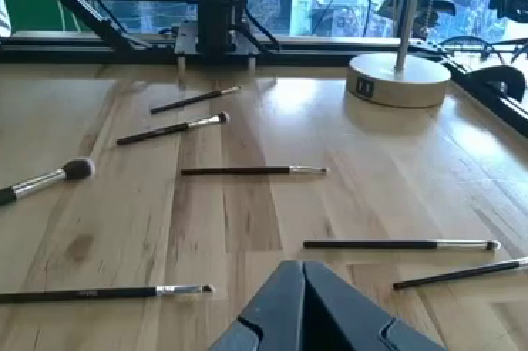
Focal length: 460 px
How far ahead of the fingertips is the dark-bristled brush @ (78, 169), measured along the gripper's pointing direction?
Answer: 306mm
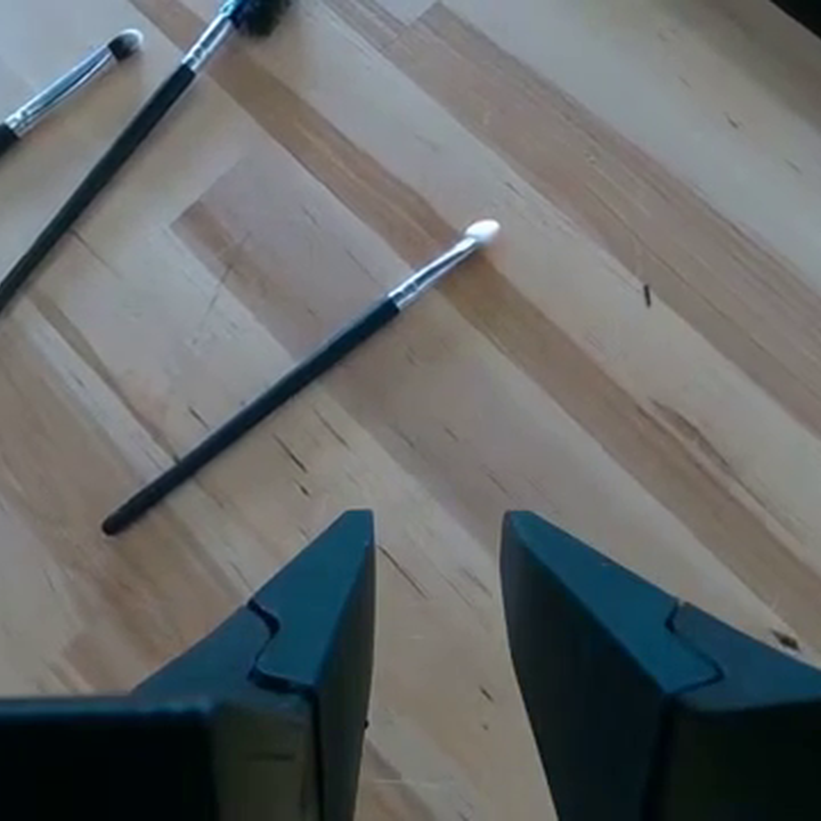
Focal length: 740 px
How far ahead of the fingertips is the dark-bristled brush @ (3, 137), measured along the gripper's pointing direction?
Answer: 155mm
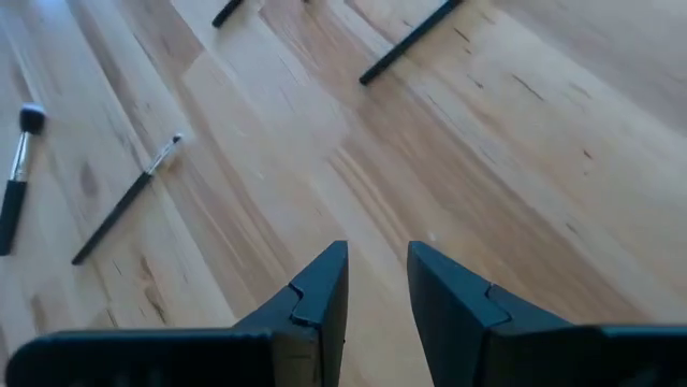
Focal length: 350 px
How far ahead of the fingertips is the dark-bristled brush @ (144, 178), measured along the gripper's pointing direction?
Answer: 149mm
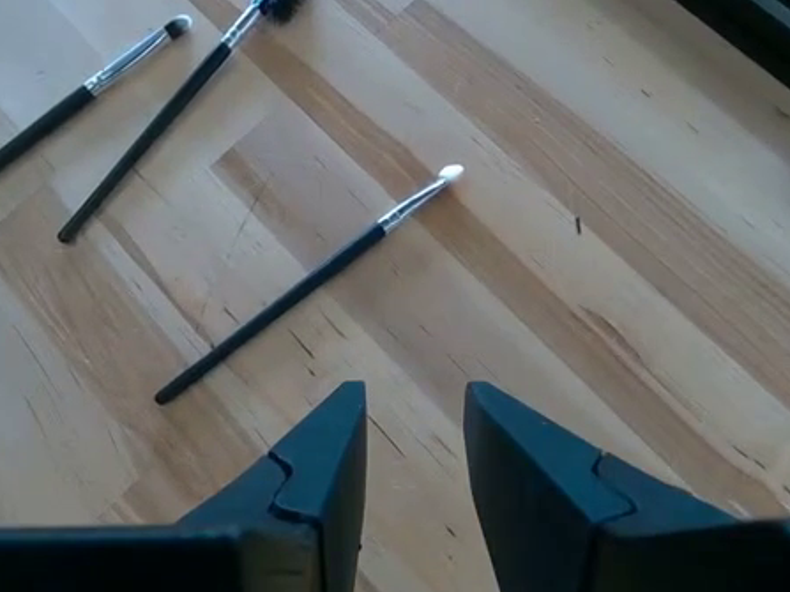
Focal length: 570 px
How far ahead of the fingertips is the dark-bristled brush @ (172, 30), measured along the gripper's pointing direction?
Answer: 171mm
